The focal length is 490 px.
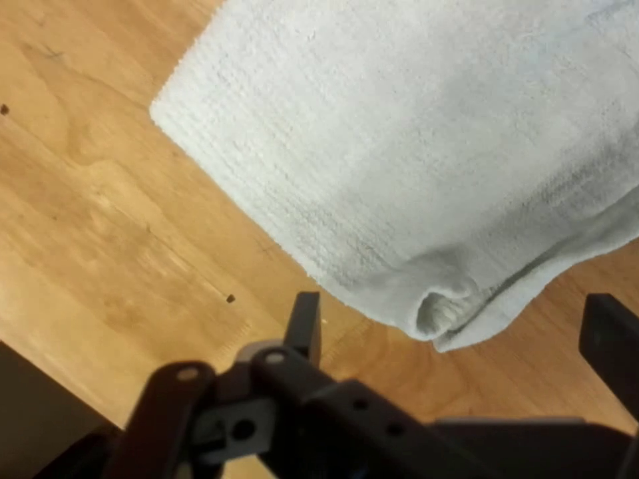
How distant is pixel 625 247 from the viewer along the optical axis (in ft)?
0.760

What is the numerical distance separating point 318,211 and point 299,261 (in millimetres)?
28

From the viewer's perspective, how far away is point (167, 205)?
0.285 meters

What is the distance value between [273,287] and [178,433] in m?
0.197

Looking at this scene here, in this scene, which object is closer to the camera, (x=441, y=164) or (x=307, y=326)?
(x=307, y=326)

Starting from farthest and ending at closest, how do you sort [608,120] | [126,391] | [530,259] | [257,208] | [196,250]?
[126,391], [196,250], [257,208], [530,259], [608,120]

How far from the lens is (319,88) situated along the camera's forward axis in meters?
0.228

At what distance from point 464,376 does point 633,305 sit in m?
0.099

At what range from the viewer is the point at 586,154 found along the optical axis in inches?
8.34

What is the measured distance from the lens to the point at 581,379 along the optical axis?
0.867 ft

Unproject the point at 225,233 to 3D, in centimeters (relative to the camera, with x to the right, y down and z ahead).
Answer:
(-5.3, -0.3, 28.3)

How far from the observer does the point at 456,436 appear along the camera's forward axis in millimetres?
89

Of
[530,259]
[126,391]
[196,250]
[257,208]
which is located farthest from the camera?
[126,391]

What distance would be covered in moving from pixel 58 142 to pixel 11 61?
4.5 centimetres

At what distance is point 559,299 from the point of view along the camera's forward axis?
250 millimetres

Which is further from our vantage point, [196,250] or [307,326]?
[196,250]

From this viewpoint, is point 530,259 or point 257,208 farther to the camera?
point 257,208

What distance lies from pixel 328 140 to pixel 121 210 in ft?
0.441

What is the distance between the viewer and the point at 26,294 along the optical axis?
0.333 metres

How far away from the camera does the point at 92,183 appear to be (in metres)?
0.291

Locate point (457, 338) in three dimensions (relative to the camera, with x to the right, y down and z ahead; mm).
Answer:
(67, 48, 231)

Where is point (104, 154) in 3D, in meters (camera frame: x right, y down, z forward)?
(-0.118, -0.047, 0.282)

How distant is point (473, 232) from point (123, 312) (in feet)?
0.730
